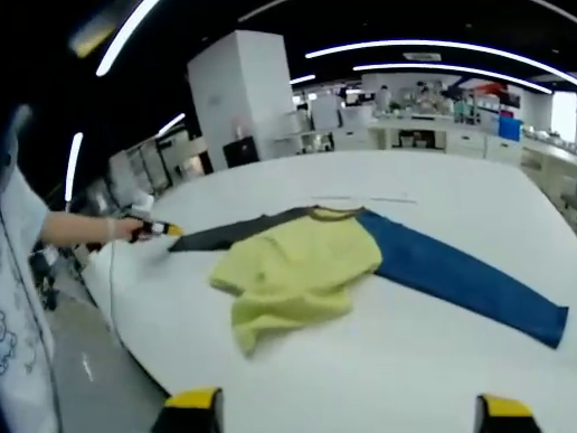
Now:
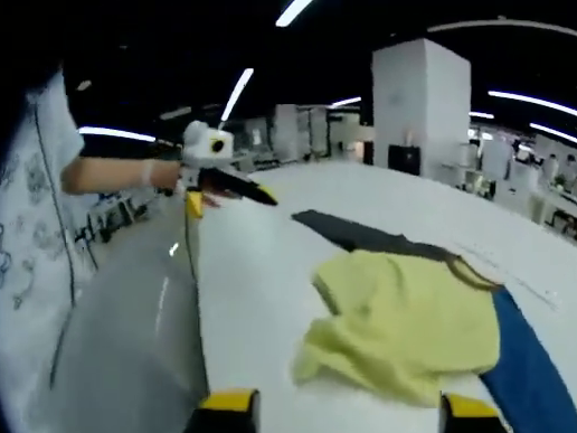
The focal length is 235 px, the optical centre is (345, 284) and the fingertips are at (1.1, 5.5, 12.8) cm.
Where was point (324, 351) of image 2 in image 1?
[250, 320]
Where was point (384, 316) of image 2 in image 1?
[276, 272]
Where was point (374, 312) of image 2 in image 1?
[267, 274]
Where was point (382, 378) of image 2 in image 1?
[303, 311]
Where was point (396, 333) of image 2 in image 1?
[293, 278]
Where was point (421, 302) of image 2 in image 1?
[301, 251]
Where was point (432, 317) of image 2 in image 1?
[314, 256]
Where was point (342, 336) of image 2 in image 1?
[257, 301]
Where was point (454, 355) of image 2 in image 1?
[345, 269]
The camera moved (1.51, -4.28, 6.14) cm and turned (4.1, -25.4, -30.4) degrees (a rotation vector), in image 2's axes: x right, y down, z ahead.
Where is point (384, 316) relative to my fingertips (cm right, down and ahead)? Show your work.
Match in image 1: (276, 272)
Lens distortion: small
Corrected for the turn = (276, 272) rotated by (-4.1, 25.4, 30.4) degrees = (388, 283)
Disparity in y = 283 - 316 = -33 px
Pixels from centre = 283 - 284 = -1 px
Depth = (focal length · move down - pixels from centre · move ahead) / disparity = (235 · (-4.28) - (-1) · 6.14) / (-33) = (-1005.8 - (-6.14)) / (-33) = -999.66 / (-33) = 30.3 cm
Right of the camera = (x - centre x) · depth / focal length = (384 - 345) · 30.3 / 235 = 5.0 cm
Down from the camera = (y - centre y) · depth / focal length = (316 - 284) · 30.3 / 235 = 4.1 cm
Offset = (right, down, depth) - fingertips = (5.0, 4.1, 30.3) - (1.1, 5.5, 12.8) = (3.9, -1.4, 17.5) cm
Between the fingers? no
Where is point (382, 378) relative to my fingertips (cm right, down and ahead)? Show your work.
Match in image 1: (303, 311)
Lens distortion: too large to triangulate
Depth ≈ 23.5 cm
Right of the camera ≈ 4.0 cm
Down from the camera ≈ 10.1 cm
Offset = (right, down, depth) - fingertips = (4.0, 10.1, 23.5) - (1.1, 5.5, 12.8) = (2.9, 4.6, 10.7) cm
Between the fingers? no
